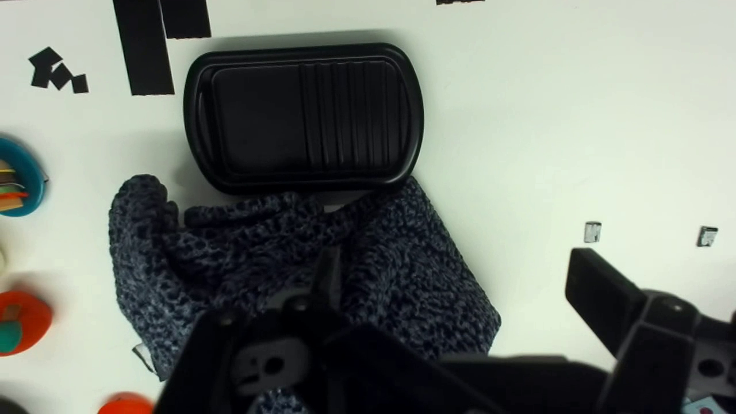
object width the black tray	6 inches.
farther of the black tray and the cloth	The black tray.
length (the black tray)	10 inches.
